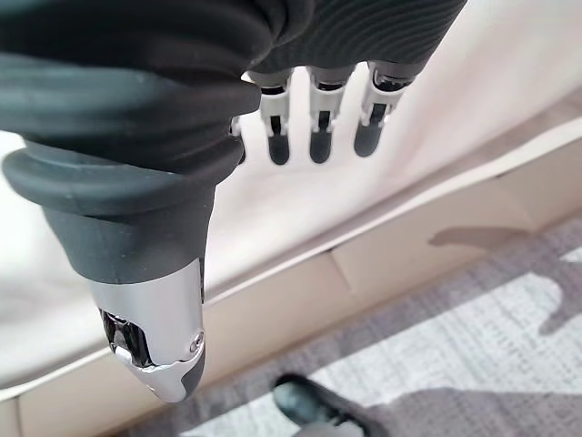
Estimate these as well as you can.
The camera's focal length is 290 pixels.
What distance is the surface at (476, 353) from the camera at? [centimeters] -> 49.3
Next, the distance between the surface at (491, 233) and the surface at (476, 374). [centimeters] -> 28.4
From where this photo was taken, how far away is the surface at (516, 58)? [centimeters] -> 25.7
What is the distance between the camera and the surface at (539, 256)? [centimeters] -> 54.3
Between the surface at (321, 362) and the surface at (431, 236), which is at greater depth? -> surface at (321, 362)
What distance is the surface at (491, 233) from the camera at? [centimeters] -> 34.3
